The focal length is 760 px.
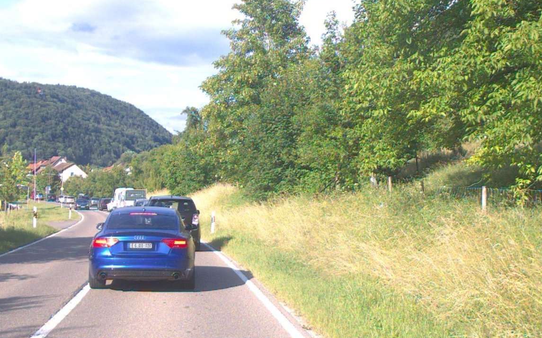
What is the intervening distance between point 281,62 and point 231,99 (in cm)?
471

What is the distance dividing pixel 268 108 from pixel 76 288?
30.9 m

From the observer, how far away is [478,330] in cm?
767

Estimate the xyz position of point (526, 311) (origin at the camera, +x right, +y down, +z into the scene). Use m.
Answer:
(2.60, 1.39, 7.86)

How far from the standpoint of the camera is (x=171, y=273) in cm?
1224

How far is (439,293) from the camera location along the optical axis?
10.3m

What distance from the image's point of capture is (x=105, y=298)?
1188cm

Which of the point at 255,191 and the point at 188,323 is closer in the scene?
the point at 188,323

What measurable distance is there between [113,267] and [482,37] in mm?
7574

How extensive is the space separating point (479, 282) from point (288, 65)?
3376cm

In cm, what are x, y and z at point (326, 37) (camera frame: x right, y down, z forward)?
(225, -510, 3146)

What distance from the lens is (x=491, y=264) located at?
33.8ft

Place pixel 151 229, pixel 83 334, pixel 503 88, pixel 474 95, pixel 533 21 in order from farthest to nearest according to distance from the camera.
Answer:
pixel 503 88 → pixel 474 95 → pixel 533 21 → pixel 151 229 → pixel 83 334

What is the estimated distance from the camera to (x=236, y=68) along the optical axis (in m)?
47.2

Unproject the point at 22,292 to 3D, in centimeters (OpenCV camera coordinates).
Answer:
(-408, 193, 1232)

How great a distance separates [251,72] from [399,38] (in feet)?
107

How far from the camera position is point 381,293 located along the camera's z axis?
10945mm

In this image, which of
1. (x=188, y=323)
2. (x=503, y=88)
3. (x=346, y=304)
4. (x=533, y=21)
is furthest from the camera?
(x=503, y=88)

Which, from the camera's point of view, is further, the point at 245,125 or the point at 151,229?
the point at 245,125

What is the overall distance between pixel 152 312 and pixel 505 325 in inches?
185

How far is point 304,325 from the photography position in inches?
381

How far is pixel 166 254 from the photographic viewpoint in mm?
12264

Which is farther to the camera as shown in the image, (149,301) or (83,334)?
(149,301)
